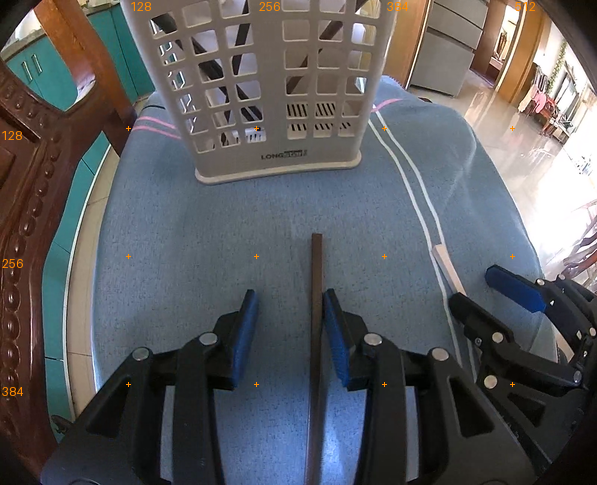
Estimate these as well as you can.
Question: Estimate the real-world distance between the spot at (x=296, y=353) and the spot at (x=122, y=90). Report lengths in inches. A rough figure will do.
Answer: approx. 11 in

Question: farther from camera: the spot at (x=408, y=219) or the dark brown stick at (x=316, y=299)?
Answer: the spot at (x=408, y=219)

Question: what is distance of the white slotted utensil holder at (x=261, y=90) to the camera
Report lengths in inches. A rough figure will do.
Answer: approx. 4 in

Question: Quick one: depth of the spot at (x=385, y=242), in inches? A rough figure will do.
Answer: approx. 6 in

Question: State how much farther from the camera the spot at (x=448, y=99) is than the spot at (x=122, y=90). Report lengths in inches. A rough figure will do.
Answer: approx. 39 in

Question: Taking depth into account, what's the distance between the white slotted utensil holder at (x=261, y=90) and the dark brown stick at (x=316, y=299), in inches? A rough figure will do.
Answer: approx. 5 in

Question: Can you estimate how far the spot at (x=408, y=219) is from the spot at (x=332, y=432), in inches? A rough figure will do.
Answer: approx. 6 in

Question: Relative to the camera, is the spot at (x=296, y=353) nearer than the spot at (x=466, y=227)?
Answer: yes

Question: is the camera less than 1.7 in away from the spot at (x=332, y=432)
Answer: no

